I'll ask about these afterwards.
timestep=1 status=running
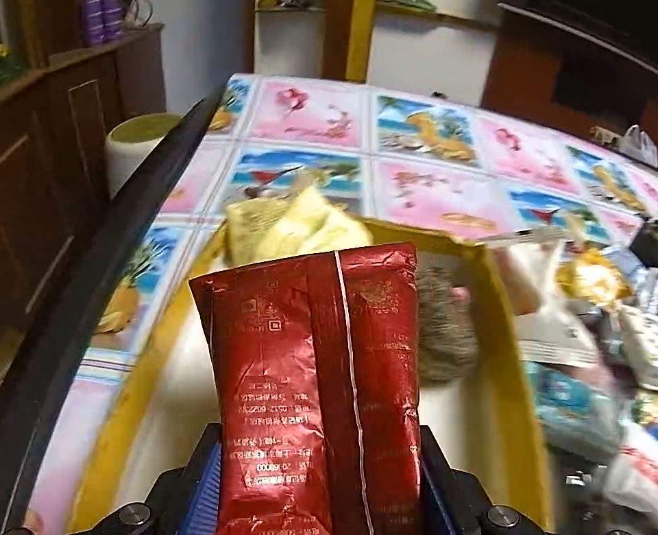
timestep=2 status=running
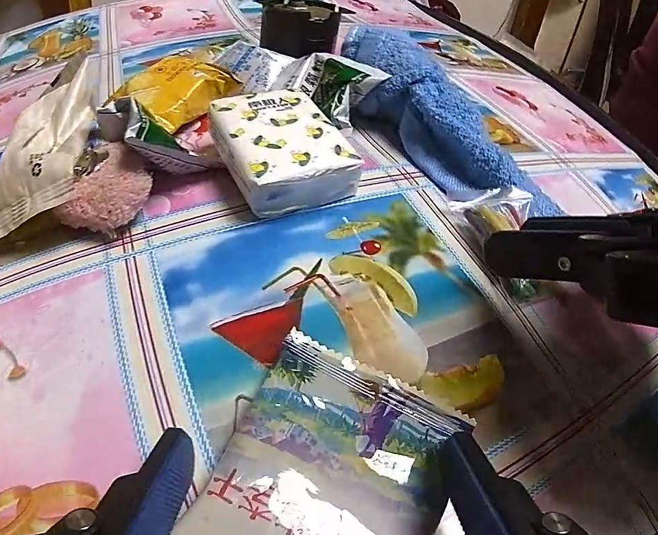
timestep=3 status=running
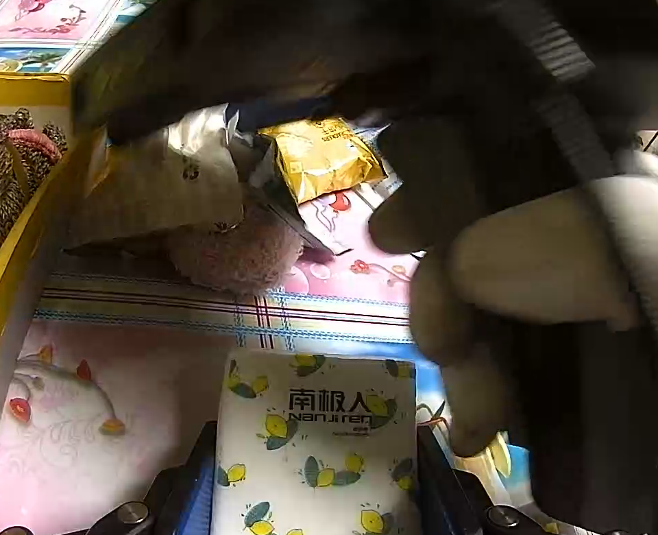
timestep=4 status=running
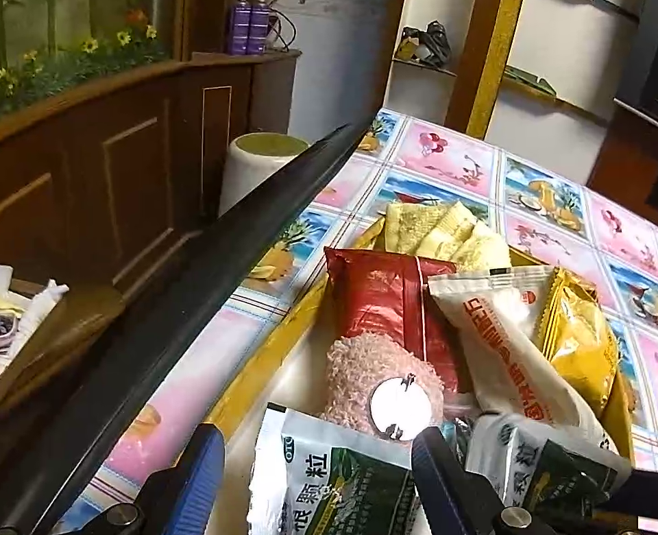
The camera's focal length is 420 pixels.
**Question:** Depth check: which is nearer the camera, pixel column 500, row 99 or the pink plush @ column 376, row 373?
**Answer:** The pink plush @ column 376, row 373.

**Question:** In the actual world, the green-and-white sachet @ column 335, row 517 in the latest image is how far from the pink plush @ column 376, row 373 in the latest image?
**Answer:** 5.4 cm.

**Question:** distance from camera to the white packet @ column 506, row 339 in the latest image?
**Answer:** 18.2 cm.

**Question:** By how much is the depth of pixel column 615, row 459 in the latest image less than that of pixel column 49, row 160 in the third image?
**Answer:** 2.3 cm.

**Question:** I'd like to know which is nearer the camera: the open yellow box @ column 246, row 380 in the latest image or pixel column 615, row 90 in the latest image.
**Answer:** The open yellow box @ column 246, row 380 in the latest image.

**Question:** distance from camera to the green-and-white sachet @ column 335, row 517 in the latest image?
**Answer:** 11.4 cm.

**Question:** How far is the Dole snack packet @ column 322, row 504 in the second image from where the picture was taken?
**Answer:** 10.2 cm.

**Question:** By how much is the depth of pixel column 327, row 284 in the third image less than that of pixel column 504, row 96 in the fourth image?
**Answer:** 124.9 cm.

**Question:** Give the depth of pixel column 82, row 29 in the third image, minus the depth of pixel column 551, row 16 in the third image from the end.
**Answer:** -157.4 cm.

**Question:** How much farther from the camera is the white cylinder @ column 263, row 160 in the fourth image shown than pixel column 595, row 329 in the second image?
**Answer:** 100.7 cm.

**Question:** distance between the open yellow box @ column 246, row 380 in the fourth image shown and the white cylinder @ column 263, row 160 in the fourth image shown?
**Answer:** 107.2 cm.

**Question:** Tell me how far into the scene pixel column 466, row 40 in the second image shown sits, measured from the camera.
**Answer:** 47.7 cm.

